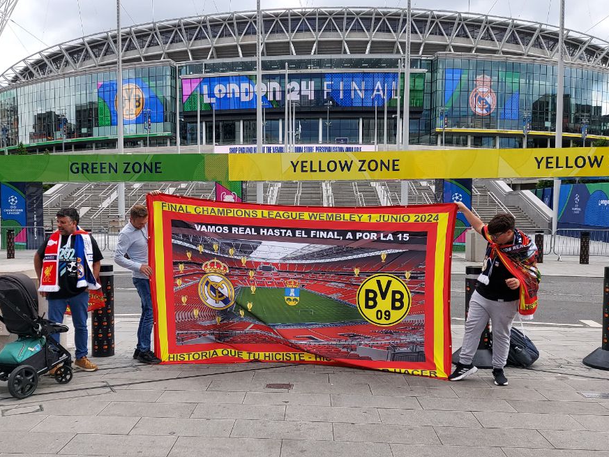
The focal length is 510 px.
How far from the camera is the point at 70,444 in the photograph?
12.3ft

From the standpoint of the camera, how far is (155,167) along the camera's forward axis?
2016cm

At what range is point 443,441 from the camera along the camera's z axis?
4.02 meters

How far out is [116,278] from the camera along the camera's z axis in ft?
46.9

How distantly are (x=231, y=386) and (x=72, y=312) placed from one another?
1880 millimetres

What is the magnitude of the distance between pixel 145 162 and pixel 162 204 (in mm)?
15449

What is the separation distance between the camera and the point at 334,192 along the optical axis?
4044cm

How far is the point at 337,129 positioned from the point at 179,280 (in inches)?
2961

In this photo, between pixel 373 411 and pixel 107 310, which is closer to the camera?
pixel 373 411

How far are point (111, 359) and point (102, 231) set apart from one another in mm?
19471

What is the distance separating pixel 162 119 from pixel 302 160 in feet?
203

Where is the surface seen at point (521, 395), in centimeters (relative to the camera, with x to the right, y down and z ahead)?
(207, 160, 516)

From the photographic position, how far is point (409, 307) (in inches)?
220

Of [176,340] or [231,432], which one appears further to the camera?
[176,340]

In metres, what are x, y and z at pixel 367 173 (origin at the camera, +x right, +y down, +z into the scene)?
(2.34, -2.09, 19.66)

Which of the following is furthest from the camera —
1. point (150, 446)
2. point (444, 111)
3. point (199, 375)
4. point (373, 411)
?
point (444, 111)

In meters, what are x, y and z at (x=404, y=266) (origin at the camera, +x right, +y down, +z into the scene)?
(1.06, 0.41, 5.62)

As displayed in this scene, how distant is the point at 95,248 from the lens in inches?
216

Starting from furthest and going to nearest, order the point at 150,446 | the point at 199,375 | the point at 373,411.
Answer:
the point at 199,375
the point at 373,411
the point at 150,446

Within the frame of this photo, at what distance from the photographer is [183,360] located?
5596 mm

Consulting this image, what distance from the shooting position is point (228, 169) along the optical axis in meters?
20.0

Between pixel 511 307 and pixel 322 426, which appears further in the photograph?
pixel 511 307

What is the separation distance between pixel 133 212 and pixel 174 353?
1.63 m
